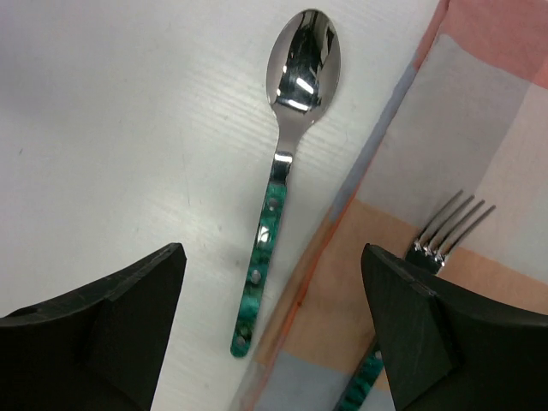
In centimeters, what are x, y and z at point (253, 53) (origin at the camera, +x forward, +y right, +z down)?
(20.6, -1.1, -9.2)

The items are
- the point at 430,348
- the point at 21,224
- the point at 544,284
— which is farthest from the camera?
the point at 21,224

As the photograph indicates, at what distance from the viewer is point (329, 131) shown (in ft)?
0.68

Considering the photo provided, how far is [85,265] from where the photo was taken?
0.22 m

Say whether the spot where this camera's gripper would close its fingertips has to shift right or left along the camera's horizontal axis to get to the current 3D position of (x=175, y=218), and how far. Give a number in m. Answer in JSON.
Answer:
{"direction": "left", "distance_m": 0.062}

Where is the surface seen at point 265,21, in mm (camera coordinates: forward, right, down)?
(204, -4, -111)

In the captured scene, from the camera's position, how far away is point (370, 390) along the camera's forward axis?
0.21 meters

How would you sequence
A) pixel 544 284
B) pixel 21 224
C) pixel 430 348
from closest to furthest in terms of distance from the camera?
1. pixel 430 348
2. pixel 544 284
3. pixel 21 224

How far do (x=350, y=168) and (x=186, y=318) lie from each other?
143mm

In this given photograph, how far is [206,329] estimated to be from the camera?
22.1 centimetres

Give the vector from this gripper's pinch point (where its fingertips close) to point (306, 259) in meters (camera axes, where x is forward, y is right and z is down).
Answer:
(0.063, 0.022, 0.014)

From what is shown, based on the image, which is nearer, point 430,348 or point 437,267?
point 430,348

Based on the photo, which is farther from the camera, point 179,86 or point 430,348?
point 179,86

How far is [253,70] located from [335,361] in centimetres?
19.0

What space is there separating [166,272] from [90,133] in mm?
137

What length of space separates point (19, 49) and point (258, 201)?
0.598 feet

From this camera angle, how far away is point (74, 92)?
0.703 feet

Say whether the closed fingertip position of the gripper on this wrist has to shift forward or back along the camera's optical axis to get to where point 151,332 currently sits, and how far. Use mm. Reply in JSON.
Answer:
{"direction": "back", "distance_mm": 35}

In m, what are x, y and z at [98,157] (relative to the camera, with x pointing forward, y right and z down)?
(0.217, -0.111, -0.030)

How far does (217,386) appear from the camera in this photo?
0.733 ft

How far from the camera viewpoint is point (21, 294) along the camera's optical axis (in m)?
0.23

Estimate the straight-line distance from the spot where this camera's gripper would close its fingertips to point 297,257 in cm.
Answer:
6.7

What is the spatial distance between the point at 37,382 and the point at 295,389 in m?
0.19

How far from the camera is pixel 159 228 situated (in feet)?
0.71

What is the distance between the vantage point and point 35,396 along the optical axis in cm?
6.3

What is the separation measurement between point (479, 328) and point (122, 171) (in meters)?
0.21
